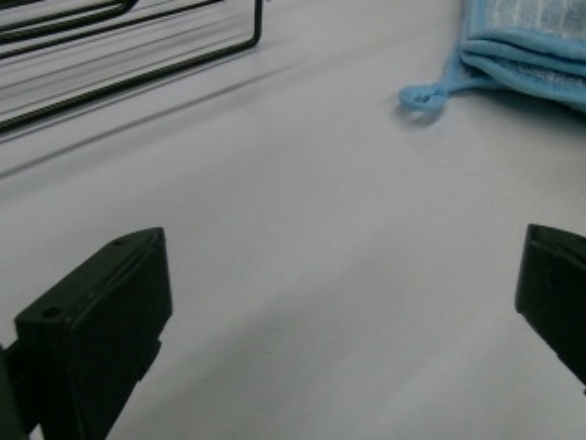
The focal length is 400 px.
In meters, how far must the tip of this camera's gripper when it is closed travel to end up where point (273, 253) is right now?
0.04

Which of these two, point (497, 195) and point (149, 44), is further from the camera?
point (149, 44)

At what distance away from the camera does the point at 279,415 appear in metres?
0.12

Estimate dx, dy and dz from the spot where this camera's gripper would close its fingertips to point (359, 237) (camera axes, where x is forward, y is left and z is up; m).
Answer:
(0.045, -0.014, 0.000)

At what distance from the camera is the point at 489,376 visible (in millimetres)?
129

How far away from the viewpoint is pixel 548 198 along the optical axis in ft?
0.58

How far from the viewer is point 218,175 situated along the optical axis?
171mm

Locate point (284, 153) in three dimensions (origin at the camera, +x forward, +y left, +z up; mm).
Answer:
(181, 4, 30)

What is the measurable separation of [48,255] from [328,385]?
0.11 metres

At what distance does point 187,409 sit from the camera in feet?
0.39

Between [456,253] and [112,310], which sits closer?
[112,310]

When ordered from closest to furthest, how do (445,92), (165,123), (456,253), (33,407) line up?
(33,407) < (456,253) < (165,123) < (445,92)

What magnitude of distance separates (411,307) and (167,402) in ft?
0.28

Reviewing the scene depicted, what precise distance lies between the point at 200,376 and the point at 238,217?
62 mm

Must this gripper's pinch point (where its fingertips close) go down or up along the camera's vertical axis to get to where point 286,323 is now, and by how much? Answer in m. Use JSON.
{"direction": "down", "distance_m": 0.029}

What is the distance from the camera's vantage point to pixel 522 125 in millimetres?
204

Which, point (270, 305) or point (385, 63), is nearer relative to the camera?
point (270, 305)

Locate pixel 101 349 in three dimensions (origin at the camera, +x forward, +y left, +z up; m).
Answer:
(0.068, 0.033, -0.022)

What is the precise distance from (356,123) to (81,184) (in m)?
0.13

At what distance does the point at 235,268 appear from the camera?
146mm

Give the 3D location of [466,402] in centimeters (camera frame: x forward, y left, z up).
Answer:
(12.4, -5.5, -5.8)

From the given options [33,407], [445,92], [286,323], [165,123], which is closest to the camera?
[33,407]

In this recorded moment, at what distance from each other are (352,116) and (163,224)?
10.6cm

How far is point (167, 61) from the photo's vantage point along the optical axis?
21.4 centimetres

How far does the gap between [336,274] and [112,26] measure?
194 mm

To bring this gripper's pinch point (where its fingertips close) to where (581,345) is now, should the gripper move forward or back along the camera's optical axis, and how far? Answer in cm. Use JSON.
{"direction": "back", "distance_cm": 4.4}

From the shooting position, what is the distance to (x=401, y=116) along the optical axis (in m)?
0.20
